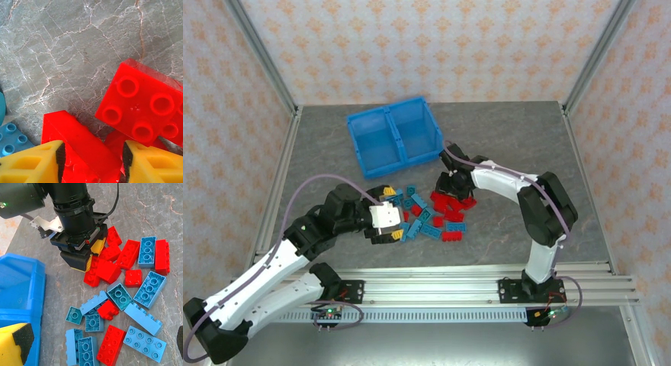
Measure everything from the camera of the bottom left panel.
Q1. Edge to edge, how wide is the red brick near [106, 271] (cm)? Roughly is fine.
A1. 5 centimeters

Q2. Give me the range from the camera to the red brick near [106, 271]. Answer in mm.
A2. 321 millimeters

